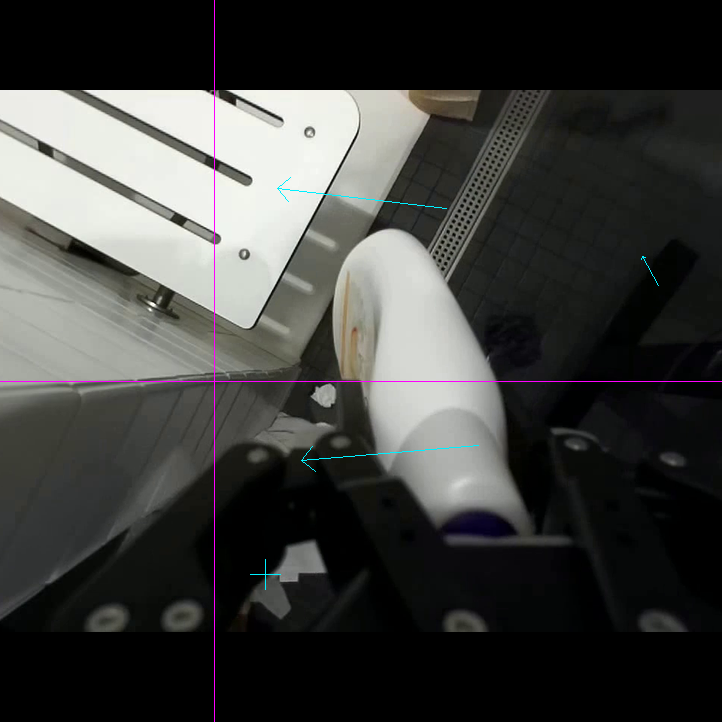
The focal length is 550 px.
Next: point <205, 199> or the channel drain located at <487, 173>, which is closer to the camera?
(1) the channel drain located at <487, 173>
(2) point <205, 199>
(2)
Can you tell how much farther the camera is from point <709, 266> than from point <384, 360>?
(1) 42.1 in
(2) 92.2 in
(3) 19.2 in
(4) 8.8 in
(1)
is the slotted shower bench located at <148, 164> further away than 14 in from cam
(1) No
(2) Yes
(2)
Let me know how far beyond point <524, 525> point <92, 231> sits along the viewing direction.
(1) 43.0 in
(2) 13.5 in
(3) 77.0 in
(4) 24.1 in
(4)
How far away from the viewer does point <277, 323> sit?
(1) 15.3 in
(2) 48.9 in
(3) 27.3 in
(2)
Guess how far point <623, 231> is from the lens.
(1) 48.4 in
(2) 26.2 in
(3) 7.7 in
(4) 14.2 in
(1)
